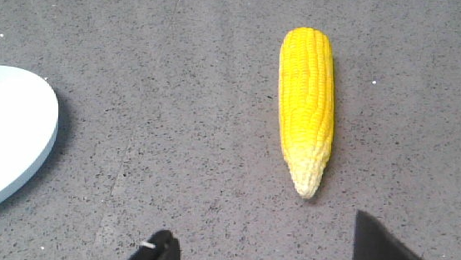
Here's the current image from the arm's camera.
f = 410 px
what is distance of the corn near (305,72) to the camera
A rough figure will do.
About 0.35 metres.

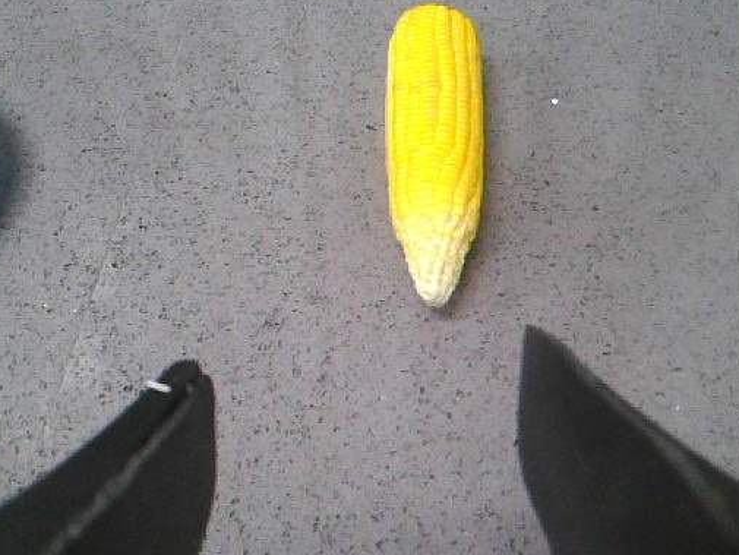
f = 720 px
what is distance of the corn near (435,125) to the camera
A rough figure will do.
About 0.33 metres.

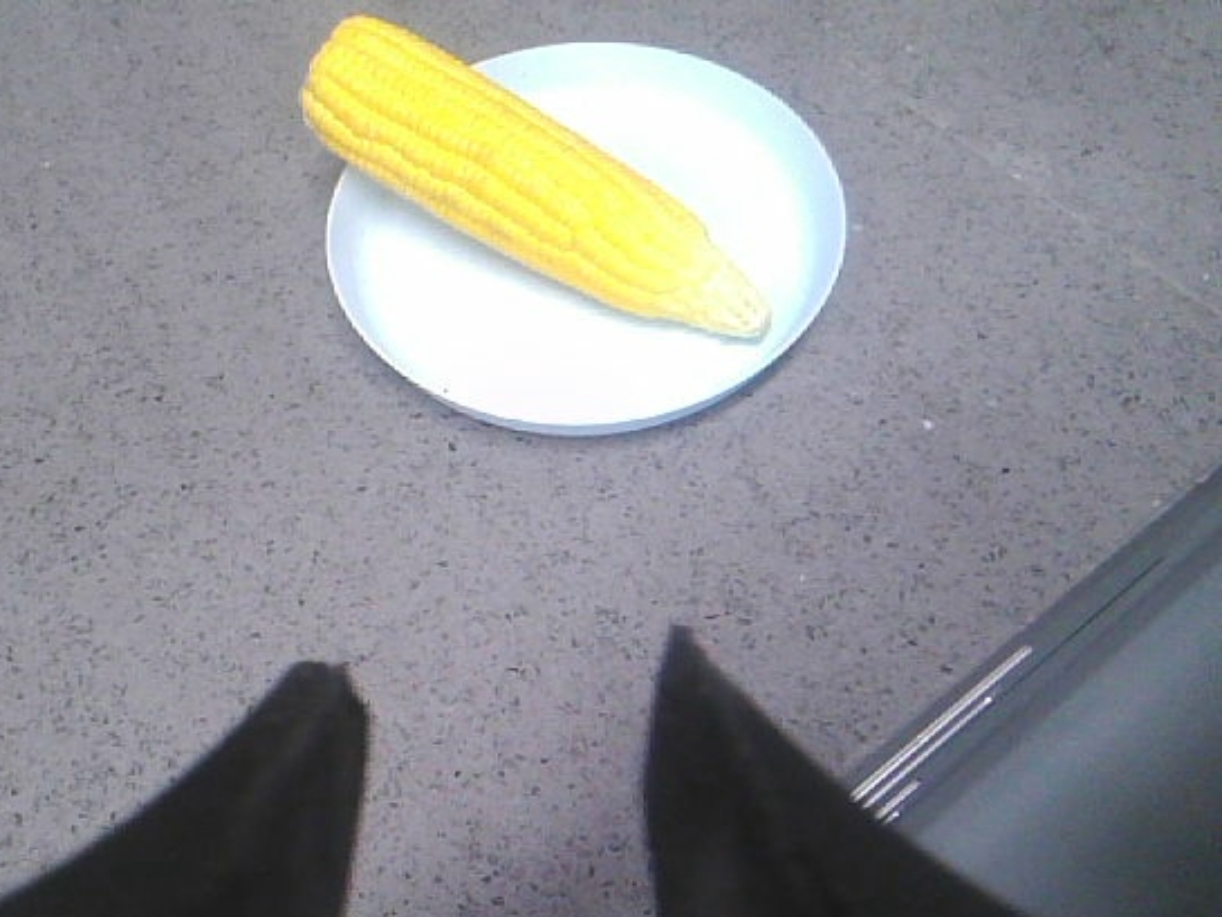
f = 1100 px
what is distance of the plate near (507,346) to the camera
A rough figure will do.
About 0.38 metres.

